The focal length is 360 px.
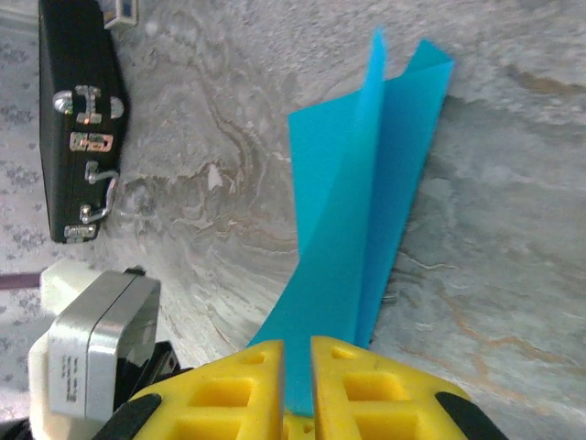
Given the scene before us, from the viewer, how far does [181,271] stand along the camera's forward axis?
0.313m

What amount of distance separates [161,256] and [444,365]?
29.5 centimetres

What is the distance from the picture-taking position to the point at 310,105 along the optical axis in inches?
6.46

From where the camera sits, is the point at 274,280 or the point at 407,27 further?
the point at 274,280

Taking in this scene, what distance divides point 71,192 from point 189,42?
0.299 metres

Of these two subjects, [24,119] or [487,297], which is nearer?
[487,297]

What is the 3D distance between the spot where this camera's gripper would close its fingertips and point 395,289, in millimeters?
57

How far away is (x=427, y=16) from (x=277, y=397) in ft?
0.398

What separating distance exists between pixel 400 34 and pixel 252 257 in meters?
0.142

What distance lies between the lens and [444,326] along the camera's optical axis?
0.397 ft

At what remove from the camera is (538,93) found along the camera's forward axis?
94 mm

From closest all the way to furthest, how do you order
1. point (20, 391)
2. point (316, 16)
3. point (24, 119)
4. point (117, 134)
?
1. point (316, 16)
2. point (117, 134)
3. point (20, 391)
4. point (24, 119)

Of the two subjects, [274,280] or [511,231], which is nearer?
[511,231]

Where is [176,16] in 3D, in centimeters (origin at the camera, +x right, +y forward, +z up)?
(-9.2, 27.7, 15.9)

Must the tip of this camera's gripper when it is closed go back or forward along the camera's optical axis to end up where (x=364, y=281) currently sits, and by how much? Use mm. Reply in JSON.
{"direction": "forward", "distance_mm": 49}

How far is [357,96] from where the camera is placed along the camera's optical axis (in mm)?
140

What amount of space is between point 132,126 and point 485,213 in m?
0.388

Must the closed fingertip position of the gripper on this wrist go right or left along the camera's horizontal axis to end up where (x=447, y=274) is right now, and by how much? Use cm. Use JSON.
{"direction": "right", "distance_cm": 5.0}

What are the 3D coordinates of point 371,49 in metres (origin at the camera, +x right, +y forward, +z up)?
(0.029, 0.134, 0.065)

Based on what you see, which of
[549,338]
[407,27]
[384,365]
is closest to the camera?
[384,365]

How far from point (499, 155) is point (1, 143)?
0.793 meters

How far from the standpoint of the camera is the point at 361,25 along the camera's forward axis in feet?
0.452

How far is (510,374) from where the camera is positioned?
0.106 metres

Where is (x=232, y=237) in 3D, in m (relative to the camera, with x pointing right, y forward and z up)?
(-0.041, 0.234, -0.011)

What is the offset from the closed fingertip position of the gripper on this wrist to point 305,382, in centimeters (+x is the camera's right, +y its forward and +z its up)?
(0.4, 7.8, -4.3)

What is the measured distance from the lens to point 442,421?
0.055 m

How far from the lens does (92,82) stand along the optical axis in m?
0.373
